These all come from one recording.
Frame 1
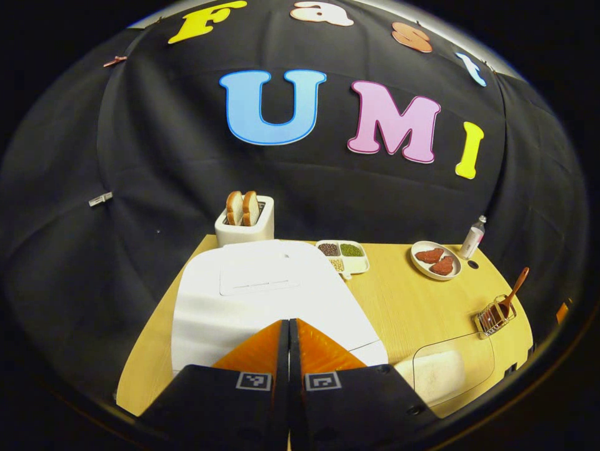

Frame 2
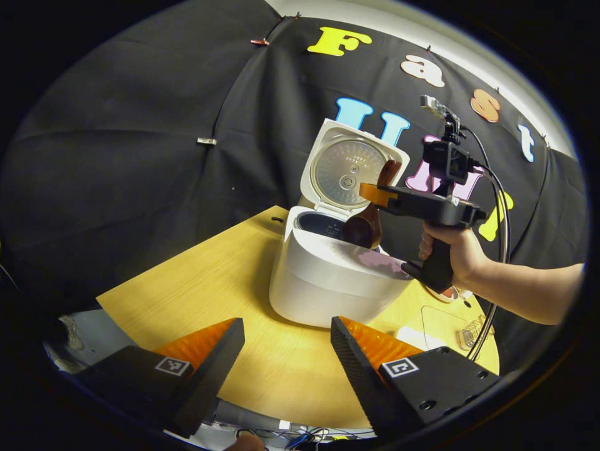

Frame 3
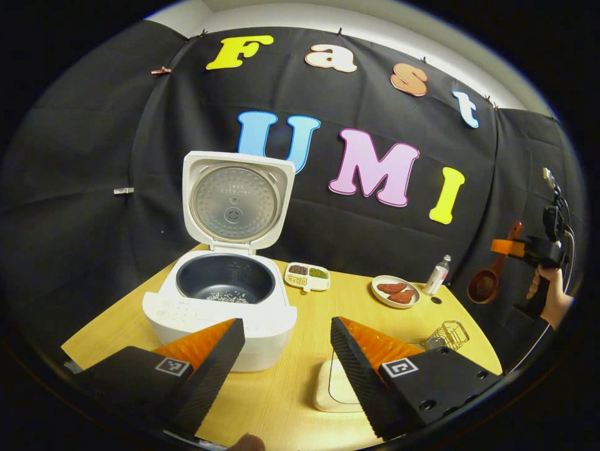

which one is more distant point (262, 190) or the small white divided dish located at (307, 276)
small white divided dish located at (307, 276)
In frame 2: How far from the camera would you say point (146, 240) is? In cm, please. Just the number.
69.4
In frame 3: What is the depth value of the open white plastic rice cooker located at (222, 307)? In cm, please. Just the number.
23.6
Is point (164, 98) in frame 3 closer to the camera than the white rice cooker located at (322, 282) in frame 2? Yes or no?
no
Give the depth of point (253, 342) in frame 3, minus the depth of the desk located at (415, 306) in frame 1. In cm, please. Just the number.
-20.2
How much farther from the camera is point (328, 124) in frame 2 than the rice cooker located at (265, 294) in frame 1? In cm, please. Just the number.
17.0
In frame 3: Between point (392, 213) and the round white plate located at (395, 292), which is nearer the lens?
round white plate located at (395, 292)
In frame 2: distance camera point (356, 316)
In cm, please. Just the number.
30.1
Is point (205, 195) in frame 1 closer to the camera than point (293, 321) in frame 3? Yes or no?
no
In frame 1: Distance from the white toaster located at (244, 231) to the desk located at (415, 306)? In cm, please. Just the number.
47.3
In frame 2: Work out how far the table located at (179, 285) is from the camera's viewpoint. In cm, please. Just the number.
30.5
